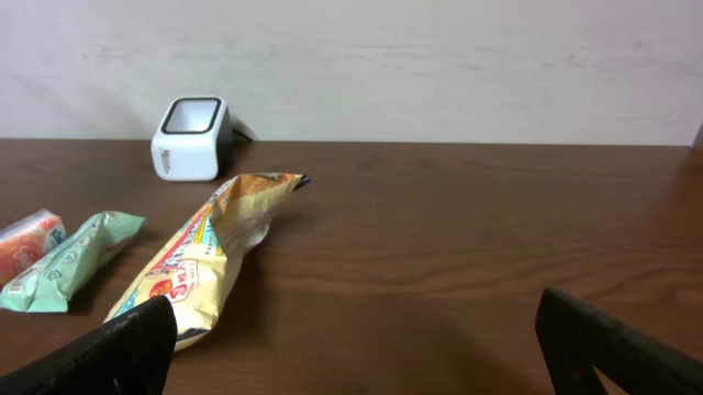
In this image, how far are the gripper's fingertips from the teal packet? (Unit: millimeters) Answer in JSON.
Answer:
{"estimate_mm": 319}
